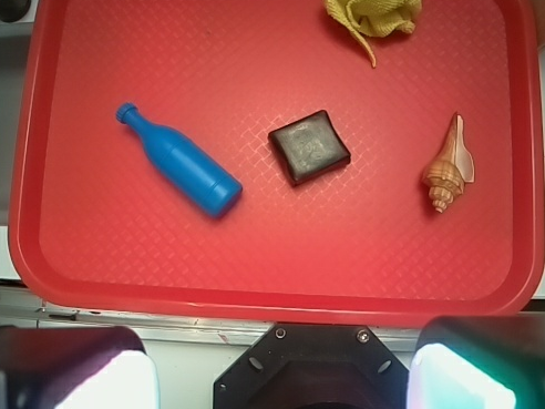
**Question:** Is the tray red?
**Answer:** Yes, it's red.

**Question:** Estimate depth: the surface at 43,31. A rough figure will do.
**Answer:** 316 mm

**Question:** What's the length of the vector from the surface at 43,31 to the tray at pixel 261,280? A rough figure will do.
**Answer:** 296 mm

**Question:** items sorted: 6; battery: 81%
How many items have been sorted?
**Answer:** 6 items have been sorted.

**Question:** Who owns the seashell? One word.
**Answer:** Unknown

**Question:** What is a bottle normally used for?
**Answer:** Holding liquids

